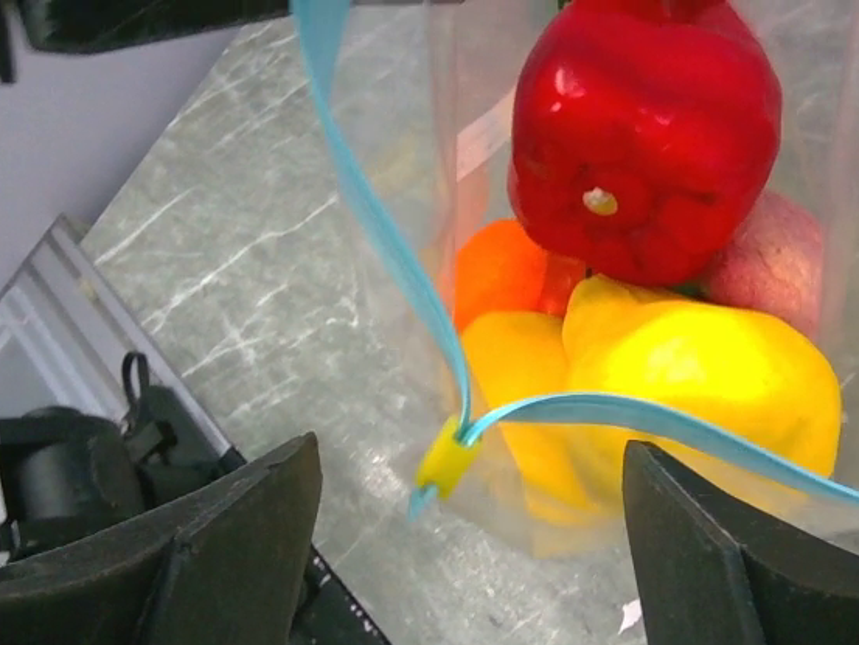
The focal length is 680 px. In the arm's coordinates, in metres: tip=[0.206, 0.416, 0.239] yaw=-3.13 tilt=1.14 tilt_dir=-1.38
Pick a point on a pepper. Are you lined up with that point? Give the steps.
Pepper: pixel (648, 97)
Going straight down, the gripper lands at: (653, 499)
Error right in the image ≈ 0.041 m
Error up in the image ≈ 0.089 m
Image right, in the arm's axes = (cos(yaw), sin(yaw)) = (cos(-3.13), sin(-3.13)) = (-1.000, -0.012)
Image up, in the arm's axes = (-sin(yaw), cos(yaw)) = (0.012, -1.000)
Move = error right · image right + error up · image up = 0.041 · (-1.000, -0.012) + 0.089 · (0.012, -1.000) = (-0.040, -0.089) m
Goal = tip + move = (0.206, 0.416) + (-0.040, -0.089) = (0.166, 0.327) m
Length of the move = √((-0.040)² + (-0.089)²) = 0.098 m
Lined up (within 0.02 m)? 0.098 ≥ 0.02, so no
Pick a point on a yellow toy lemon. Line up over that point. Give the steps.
Yellow toy lemon: pixel (693, 356)
Going straight down, the gripper lands at: (653, 499)
Error right in the image ≈ 0.043 m
Error up in the image ≈ 0.031 m
Image right, in the arm's axes = (cos(yaw), sin(yaw)) = (cos(-3.13), sin(-3.13)) = (-1.000, -0.012)
Image up, in the arm's axes = (-sin(yaw), cos(yaw)) = (0.012, -1.000)
Move = error right · image right + error up · image up = 0.043 · (-1.000, -0.012) + 0.031 · (0.012, -1.000) = (-0.043, -0.032) m
Goal = tip + move = (0.206, 0.416) + (-0.043, -0.032) = (0.163, 0.384) m
Length of the move = √((-0.043)² + (-0.032)²) = 0.054 m
Lined up before moving (within 0.02 m)? 0.054 ≥ 0.02, so no
